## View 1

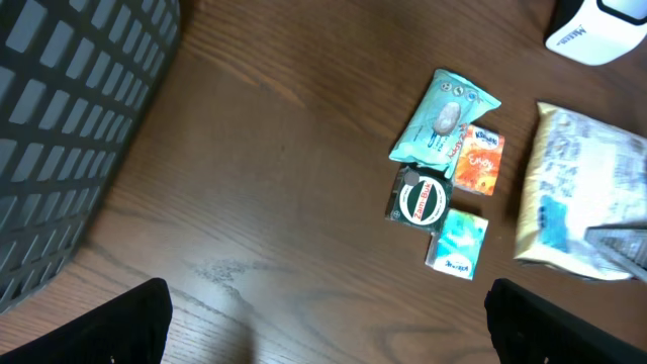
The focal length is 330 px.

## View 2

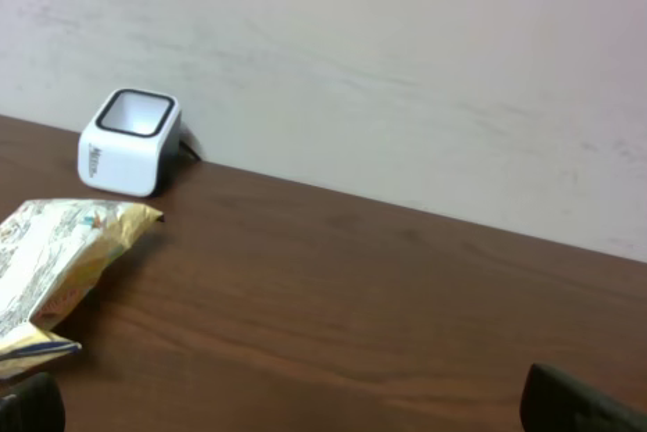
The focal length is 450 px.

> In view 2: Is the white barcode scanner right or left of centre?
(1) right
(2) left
(2) left
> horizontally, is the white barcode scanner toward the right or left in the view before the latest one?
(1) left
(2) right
(2) right
